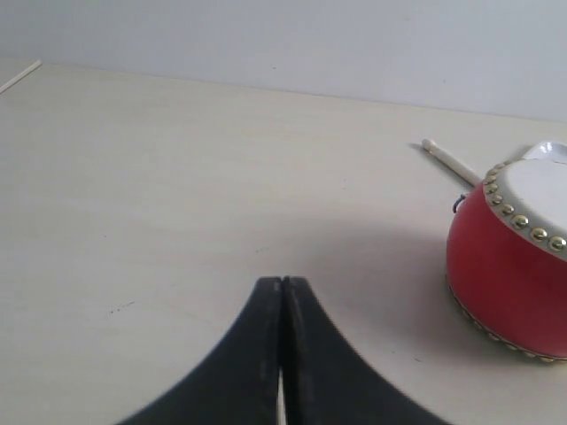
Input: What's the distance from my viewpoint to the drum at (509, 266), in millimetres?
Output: 288
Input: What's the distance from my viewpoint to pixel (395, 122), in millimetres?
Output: 619
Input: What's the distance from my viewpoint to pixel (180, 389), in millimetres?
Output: 67
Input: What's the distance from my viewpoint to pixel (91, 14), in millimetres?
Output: 616
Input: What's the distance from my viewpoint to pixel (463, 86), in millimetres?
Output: 648
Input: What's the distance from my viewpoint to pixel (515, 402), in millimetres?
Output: 289
